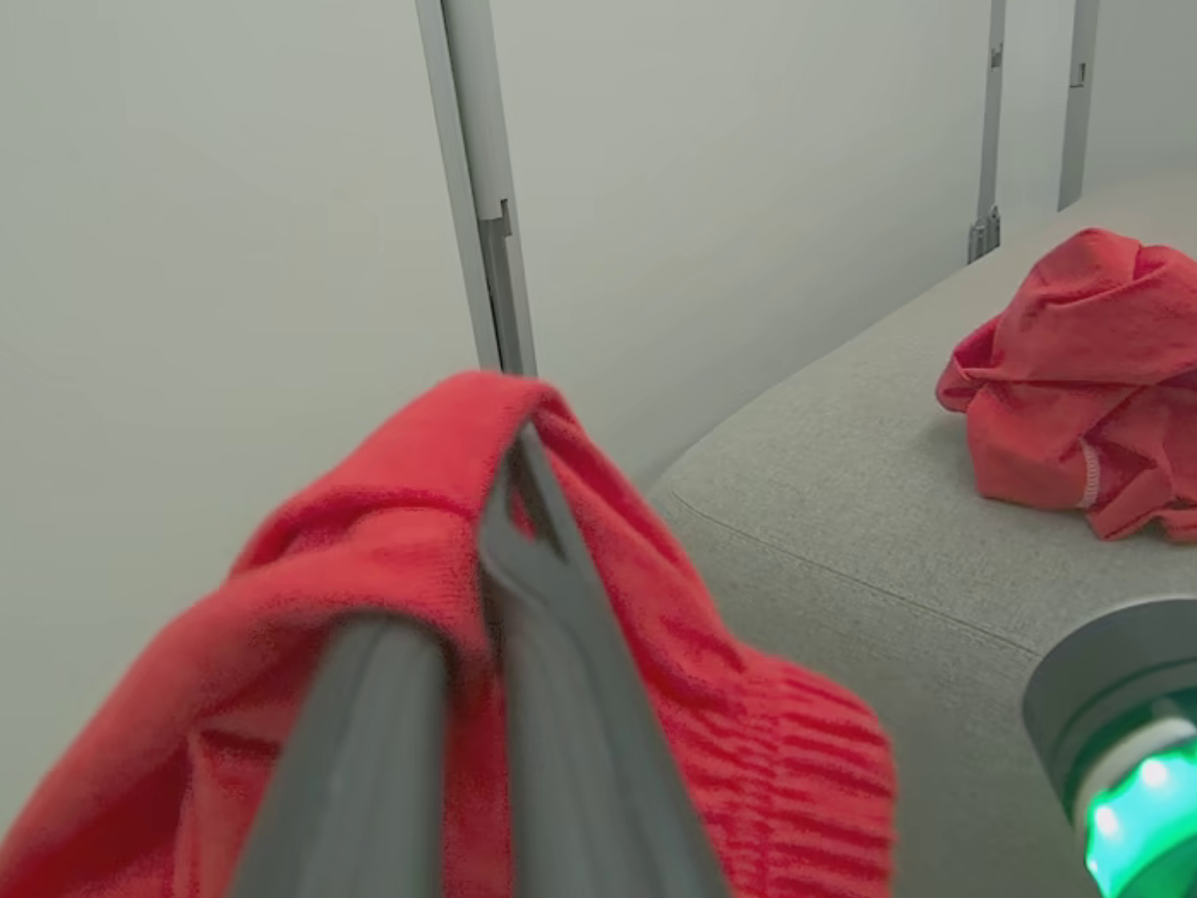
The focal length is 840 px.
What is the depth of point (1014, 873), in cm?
41.3
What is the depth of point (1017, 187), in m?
1.538
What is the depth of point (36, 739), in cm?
57.4
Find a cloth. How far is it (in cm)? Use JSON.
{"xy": [1137, 395], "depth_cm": 42.3}
